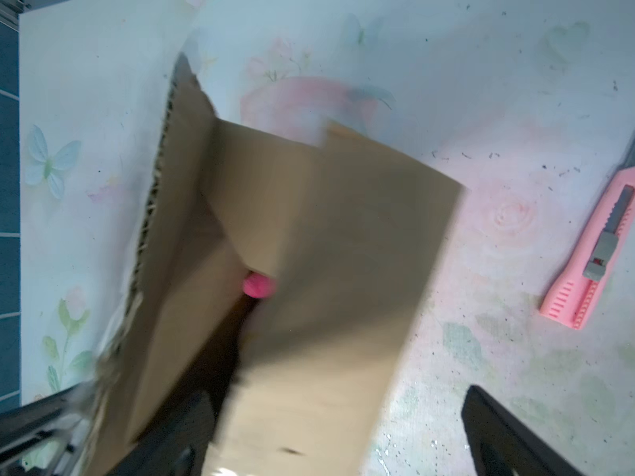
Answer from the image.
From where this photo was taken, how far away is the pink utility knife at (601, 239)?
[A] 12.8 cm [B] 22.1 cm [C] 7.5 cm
[B]
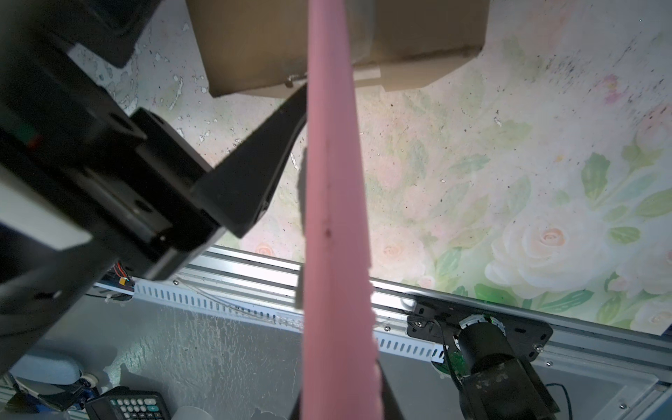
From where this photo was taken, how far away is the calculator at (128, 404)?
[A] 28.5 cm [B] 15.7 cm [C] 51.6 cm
[C]
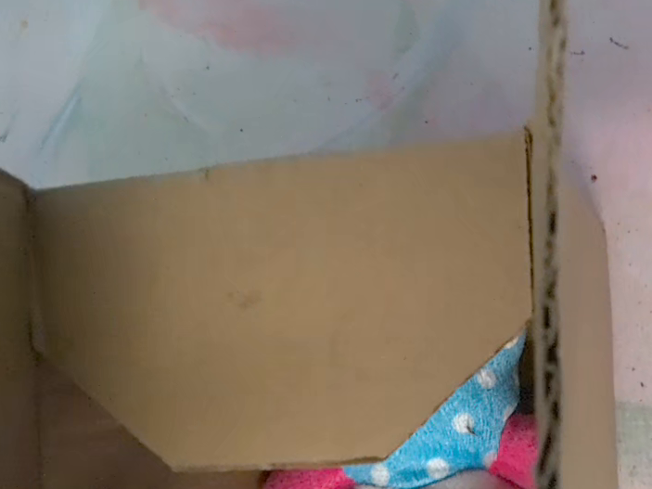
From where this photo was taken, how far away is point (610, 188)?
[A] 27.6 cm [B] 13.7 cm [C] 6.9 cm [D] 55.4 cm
[A]
